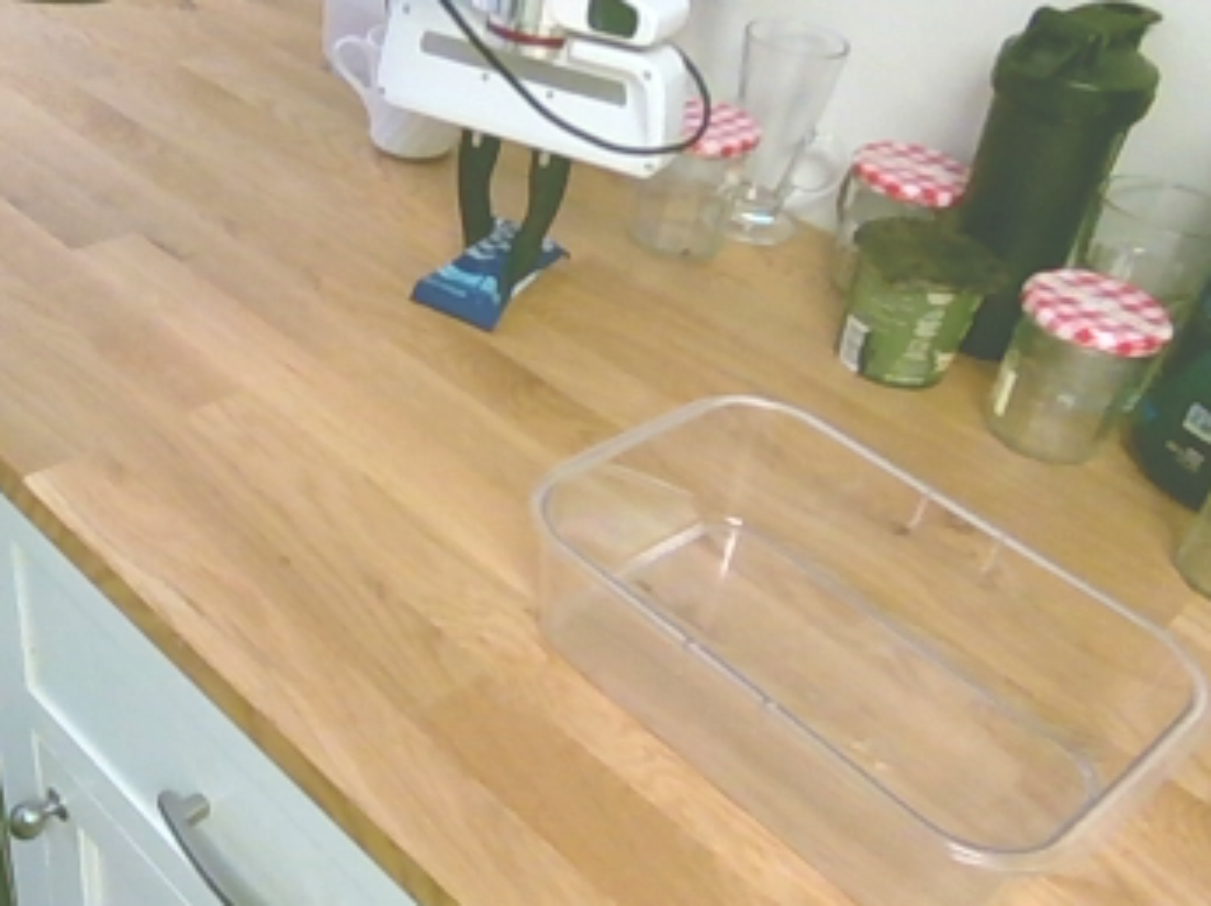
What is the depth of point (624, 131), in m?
0.82
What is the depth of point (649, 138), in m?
0.81
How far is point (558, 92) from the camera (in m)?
0.83
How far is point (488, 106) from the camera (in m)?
0.85
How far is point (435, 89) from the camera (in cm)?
86.6
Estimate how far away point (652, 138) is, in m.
0.81
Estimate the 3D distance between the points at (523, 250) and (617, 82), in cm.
13.0
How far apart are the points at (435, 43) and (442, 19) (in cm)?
1.7
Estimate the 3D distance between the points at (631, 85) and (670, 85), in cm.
2.3
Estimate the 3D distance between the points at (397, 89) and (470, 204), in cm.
8.8
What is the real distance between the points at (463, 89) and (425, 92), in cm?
2.8
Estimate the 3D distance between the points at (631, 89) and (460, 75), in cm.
11.4
